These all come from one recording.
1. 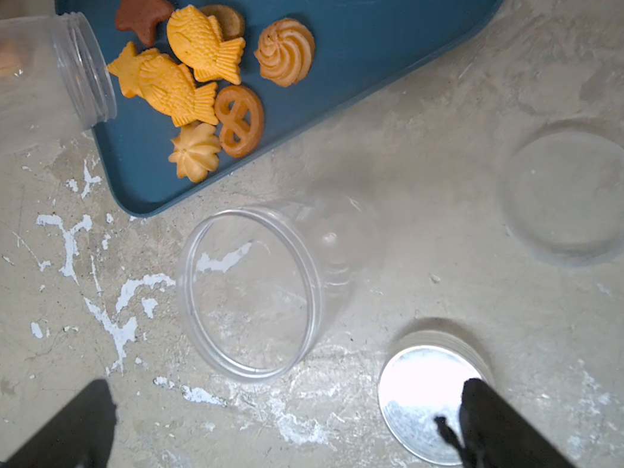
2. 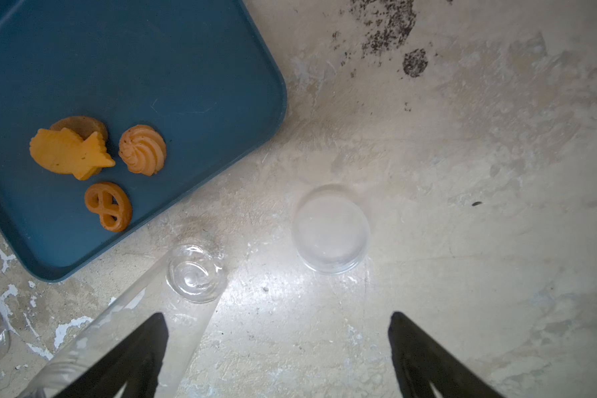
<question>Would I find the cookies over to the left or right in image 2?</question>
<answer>Left</answer>
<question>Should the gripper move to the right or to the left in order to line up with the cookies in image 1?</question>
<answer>Left</answer>
